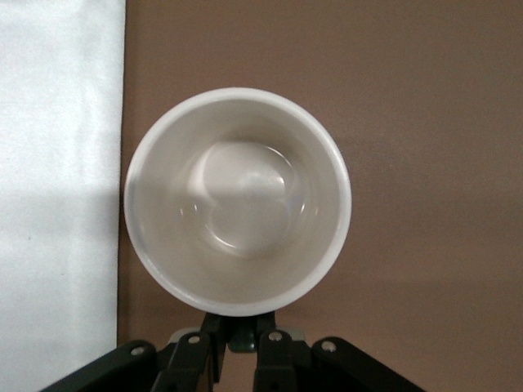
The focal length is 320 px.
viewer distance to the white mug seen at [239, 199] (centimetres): 19.4
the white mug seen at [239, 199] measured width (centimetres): 9.5
